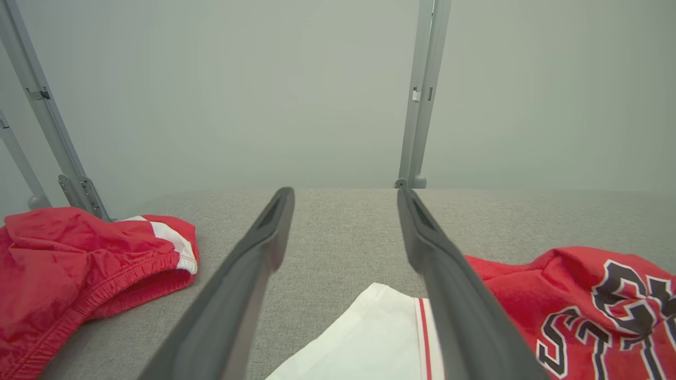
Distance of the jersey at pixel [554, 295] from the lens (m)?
Estimated at 0.194 metres.
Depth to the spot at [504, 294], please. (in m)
Its depth is about 0.212 metres.
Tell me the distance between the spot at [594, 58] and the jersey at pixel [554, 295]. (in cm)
It comes to 76.8 centimetres.
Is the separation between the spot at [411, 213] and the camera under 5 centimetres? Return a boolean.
False
